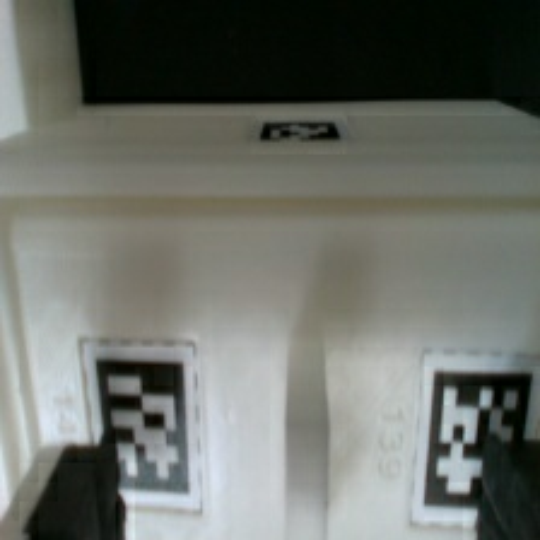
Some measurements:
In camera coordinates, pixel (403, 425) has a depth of 8.2 centimetres.
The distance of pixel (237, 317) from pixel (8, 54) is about 7.5 centimetres.
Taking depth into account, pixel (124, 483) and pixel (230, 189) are 4.8 centimetres apart.
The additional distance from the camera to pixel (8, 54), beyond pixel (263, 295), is 2.1 centimetres.
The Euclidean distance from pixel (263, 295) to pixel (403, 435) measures 3.5 centimetres.
